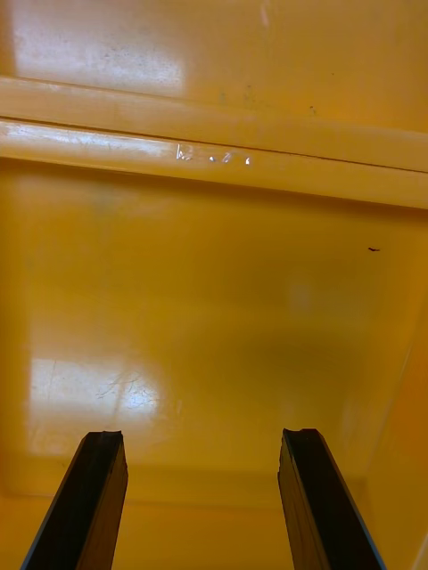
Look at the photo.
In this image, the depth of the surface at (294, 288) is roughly twenty-four centimetres.
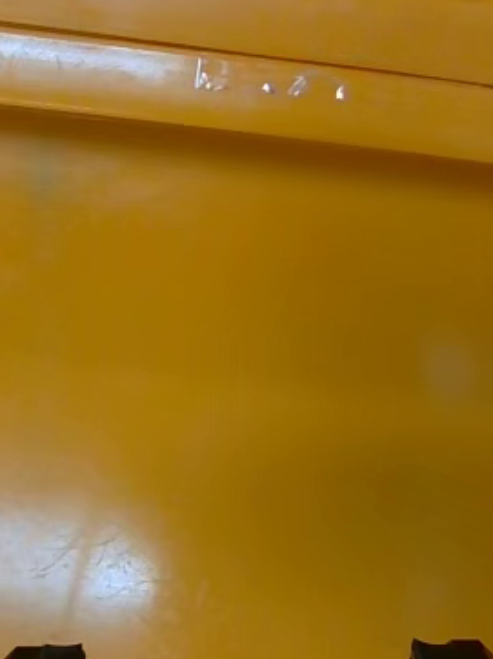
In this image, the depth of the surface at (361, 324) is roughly twenty-three centimetres.
